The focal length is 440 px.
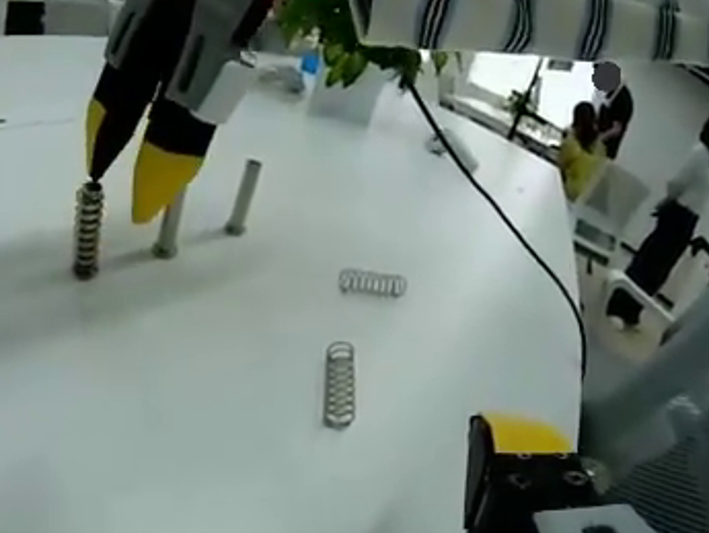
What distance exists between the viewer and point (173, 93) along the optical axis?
0.561 feet

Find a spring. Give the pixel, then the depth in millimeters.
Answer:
(87, 231), 199 millimeters

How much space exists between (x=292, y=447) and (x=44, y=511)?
112 mm

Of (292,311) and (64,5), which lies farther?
(64,5)

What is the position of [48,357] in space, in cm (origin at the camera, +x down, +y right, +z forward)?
(4.7, -13.8, 16.4)

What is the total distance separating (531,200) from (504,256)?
0.425 m

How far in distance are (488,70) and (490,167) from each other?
193.66 inches

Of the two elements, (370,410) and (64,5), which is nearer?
(370,410)

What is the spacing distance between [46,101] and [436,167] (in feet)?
2.102

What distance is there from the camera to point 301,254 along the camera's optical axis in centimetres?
33.7

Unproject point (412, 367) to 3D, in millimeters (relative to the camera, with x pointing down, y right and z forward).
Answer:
(64, 39, 274)

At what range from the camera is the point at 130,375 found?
181mm

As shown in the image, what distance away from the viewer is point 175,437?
166mm

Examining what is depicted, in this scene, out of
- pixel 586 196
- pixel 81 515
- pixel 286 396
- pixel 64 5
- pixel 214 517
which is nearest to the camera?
pixel 81 515

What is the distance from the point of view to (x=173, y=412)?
17.6cm

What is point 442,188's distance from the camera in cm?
66.5

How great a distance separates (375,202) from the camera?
0.495 meters

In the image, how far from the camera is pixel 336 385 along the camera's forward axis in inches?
9.07
